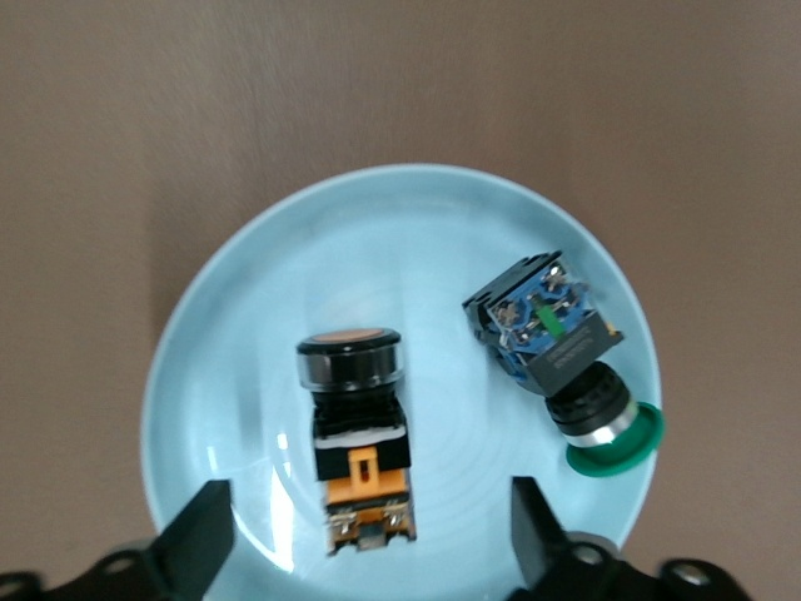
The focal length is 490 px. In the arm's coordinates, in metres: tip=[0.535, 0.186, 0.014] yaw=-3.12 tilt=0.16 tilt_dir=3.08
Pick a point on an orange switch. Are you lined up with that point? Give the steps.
Orange switch: pixel (357, 432)
Where the gripper would land: (374, 489)
Offset right in the picture ≈ -0.005 m
Offset up in the picture ≈ 0.024 m
Picture right, in the arm's axes = (cos(yaw), sin(yaw)) = (cos(-3.12), sin(-3.12)) = (-1.000, -0.022)
Picture up, in the arm's axes = (-sin(yaw), cos(yaw)) = (0.022, -1.000)
Move = offset right × picture right + offset up × picture up = -0.005 × (-1.000, -0.022) + 0.024 × (0.022, -1.000) = (0.006, -0.024) m
Target = tip + move = (0.535, 0.186) + (0.006, -0.024) = (0.541, 0.162) m
Length of the move = √(0.006² + (-0.024)²) = 0.025 m
Lined up (within 0.02 m)? 0.025 ≥ 0.02, so no
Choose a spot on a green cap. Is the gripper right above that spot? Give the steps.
Green cap: pixel (625, 448)
Where the gripper would land: (374, 489)
Offset right in the picture ≈ 0.091 m
Offset up in the picture ≈ 0.007 m
Picture right, in the arm's axes = (cos(yaw), sin(yaw)) = (cos(-3.12), sin(-3.12)) = (-1.000, -0.022)
Picture up, in the arm's axes = (-sin(yaw), cos(yaw)) = (0.022, -1.000)
Move = offset right × picture right + offset up × picture up = 0.091 × (-1.000, -0.022) + 0.007 × (0.022, -1.000) = (-0.091, -0.009) m
Target = tip + move = (0.535, 0.186) + (-0.091, -0.009) = (0.444, 0.177) m
Length of the move = √((-0.091)² + (-0.009)²) = 0.091 m
Lined up (within 0.02 m)? 0.091 ≥ 0.02, so no
